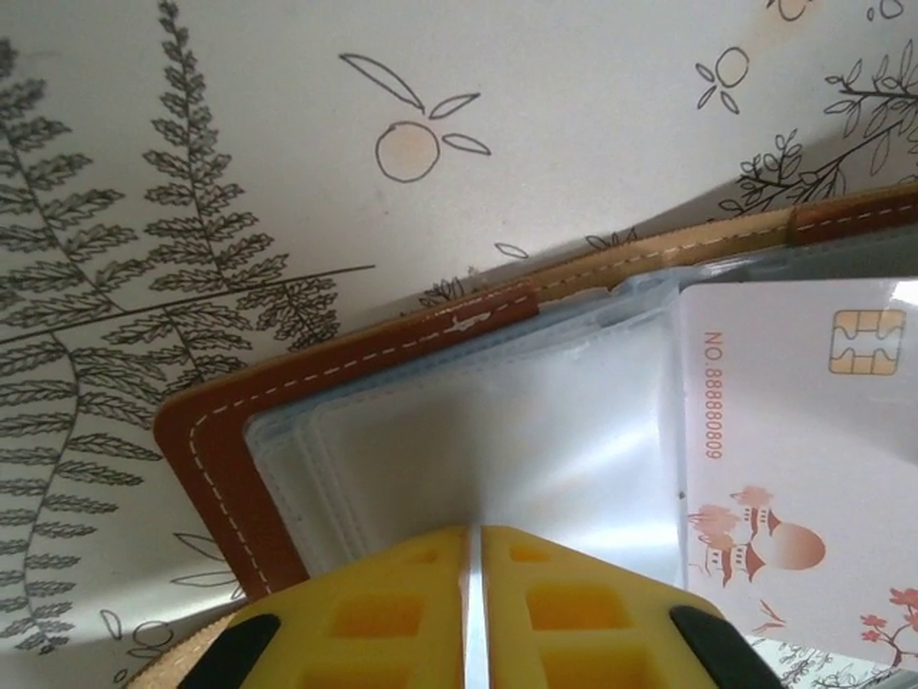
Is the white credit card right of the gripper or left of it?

Right.

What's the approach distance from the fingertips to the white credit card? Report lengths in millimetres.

8mm.

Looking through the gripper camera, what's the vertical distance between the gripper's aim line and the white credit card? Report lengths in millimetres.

Up by 18mm.

